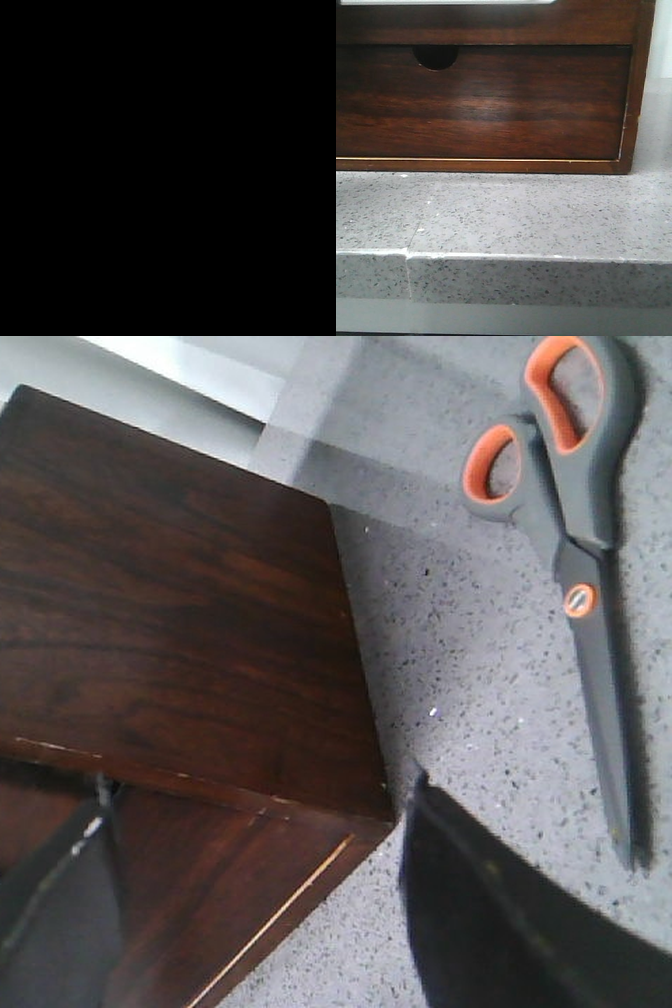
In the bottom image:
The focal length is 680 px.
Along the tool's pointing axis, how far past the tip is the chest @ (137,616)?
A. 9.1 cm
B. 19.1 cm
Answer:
B.
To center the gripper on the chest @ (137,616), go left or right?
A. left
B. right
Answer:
A.
